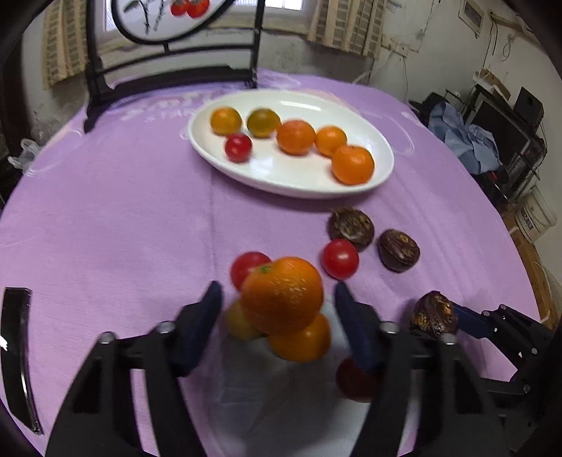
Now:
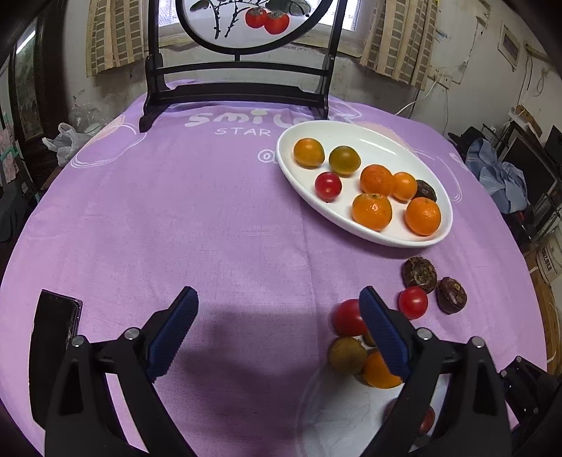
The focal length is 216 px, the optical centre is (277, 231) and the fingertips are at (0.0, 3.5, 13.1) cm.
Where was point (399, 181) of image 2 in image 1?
[324, 134]
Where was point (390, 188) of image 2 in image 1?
[312, 142]
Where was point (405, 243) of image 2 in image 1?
[327, 192]
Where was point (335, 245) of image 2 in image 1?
[246, 205]
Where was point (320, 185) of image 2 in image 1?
[228, 147]
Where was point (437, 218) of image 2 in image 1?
[368, 163]
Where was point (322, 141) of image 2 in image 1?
[238, 108]
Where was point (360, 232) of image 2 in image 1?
[274, 188]
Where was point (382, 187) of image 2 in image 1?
[302, 141]
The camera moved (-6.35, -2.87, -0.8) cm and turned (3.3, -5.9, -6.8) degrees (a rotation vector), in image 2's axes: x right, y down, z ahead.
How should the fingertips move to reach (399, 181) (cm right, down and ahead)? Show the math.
Match in image 1: (324, 134)
Lens distortion: too large to triangulate
Estimated depth ≈ 23.6 cm
Right of the camera ≈ 15.3 cm
Down from the camera ≈ -6.3 cm
Offset = (right, down, depth) − fingertips = (15.3, -6.3, 23.6) − (0.0, 3.5, 13.1) = (15.3, -9.8, 10.5) cm
Would the fingertips close on that exact spot? no
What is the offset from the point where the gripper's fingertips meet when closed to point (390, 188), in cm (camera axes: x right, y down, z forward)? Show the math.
Match in image 1: (312, 142)
Lens distortion: too large to triangulate
Estimated depth ≈ 23.2 cm
Right of the camera ≈ 13.6 cm
Down from the camera ≈ -5.1 cm
Offset = (right, down, depth) − fingertips = (13.6, -5.1, 23.2) − (0.0, 3.5, 13.1) = (13.6, -8.6, 10.1) cm
Would the fingertips close on that exact spot? no
